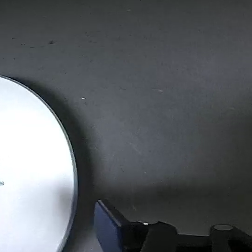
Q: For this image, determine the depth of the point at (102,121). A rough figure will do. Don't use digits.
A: Twenty-six centimetres
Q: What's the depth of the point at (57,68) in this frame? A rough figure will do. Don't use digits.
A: Twenty-seven centimetres
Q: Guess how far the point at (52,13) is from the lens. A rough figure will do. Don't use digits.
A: Twenty-nine centimetres
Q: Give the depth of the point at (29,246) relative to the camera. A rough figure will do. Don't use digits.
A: Twenty-two centimetres
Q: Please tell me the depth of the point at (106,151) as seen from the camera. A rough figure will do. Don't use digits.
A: Twenty-five centimetres
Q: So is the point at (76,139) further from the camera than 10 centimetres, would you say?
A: Yes
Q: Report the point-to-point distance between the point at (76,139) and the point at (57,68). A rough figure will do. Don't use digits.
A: Six centimetres
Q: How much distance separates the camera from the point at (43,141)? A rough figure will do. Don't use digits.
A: Twenty-three centimetres
